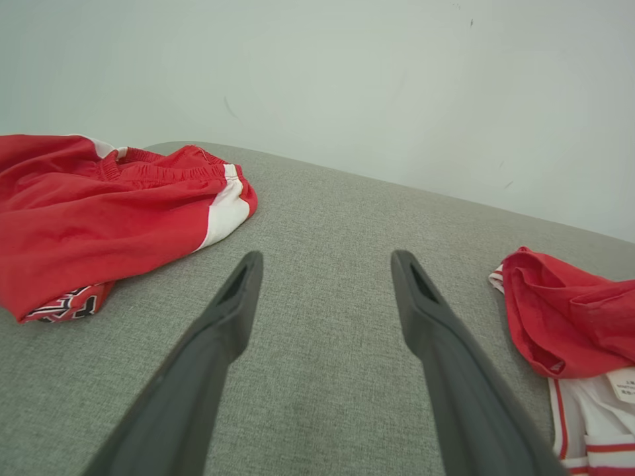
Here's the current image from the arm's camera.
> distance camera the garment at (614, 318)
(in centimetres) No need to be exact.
approximately 19 centimetres
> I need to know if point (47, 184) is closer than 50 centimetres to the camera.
yes
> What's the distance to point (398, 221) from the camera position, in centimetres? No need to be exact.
approximately 34 centimetres
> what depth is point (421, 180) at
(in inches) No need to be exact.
approximately 24 inches
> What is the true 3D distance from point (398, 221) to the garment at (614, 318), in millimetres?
approximately 187 millimetres
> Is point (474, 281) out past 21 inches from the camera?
no
